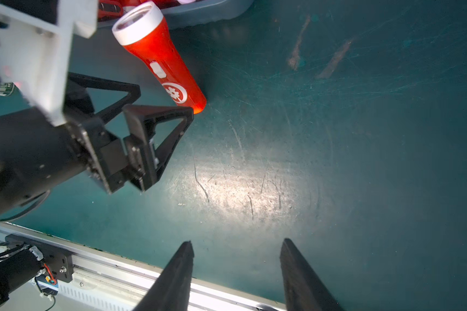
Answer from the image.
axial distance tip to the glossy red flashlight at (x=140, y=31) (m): 0.12
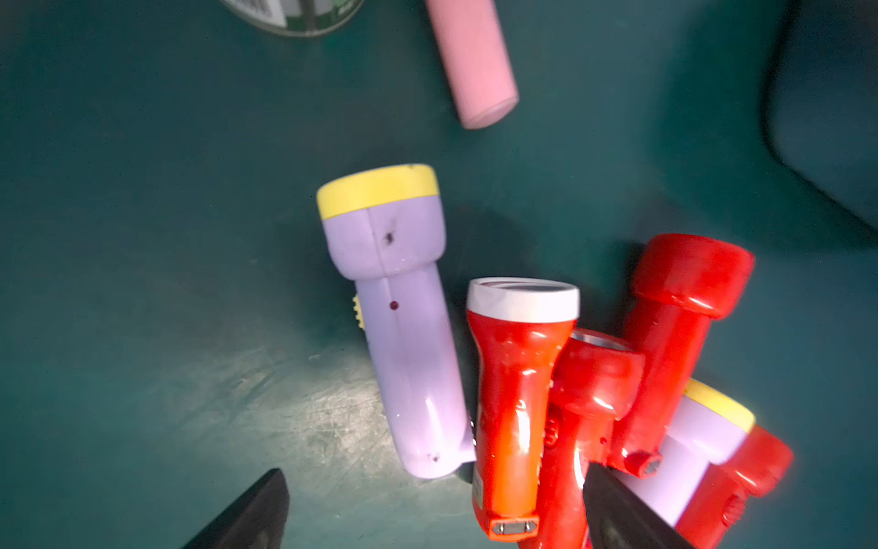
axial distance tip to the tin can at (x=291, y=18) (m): 0.08
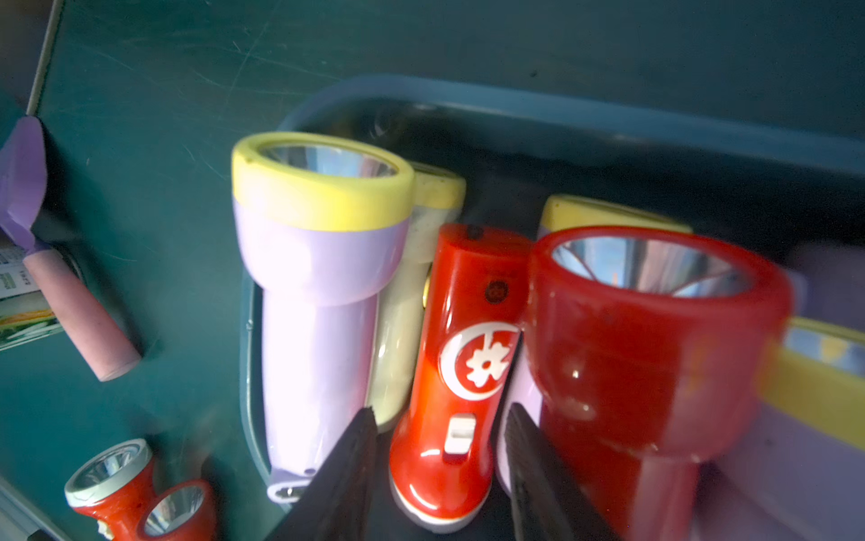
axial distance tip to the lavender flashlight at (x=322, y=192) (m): 0.01
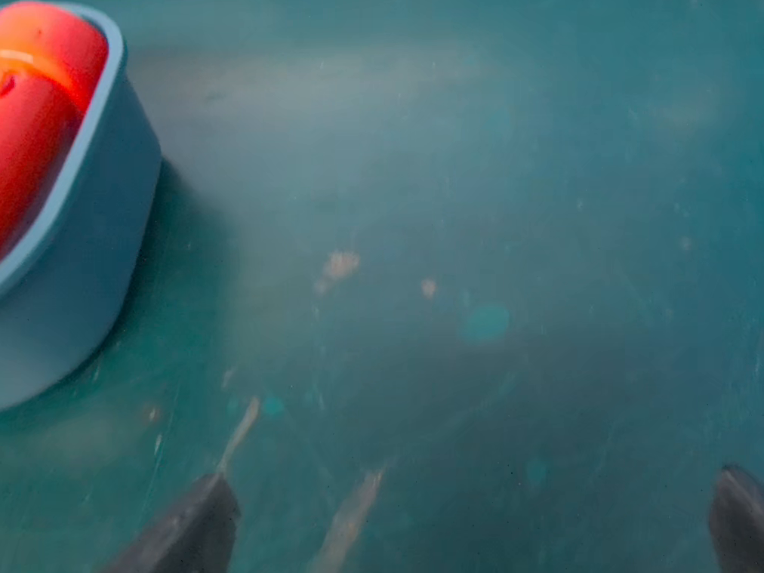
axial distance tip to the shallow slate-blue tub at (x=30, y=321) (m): 0.07
